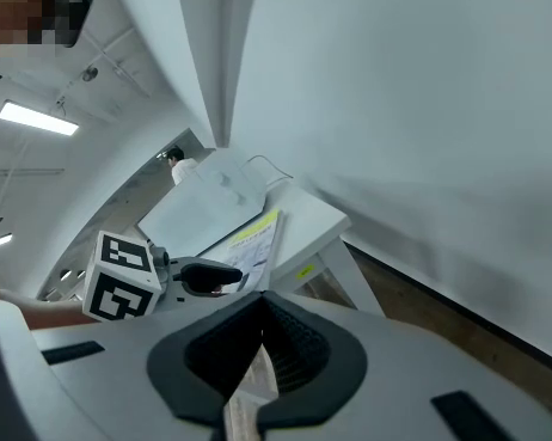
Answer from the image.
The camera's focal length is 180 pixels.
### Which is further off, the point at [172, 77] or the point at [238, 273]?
the point at [172, 77]

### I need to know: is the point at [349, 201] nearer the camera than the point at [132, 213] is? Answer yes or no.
yes

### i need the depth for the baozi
no baozi in this image

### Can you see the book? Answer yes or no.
yes

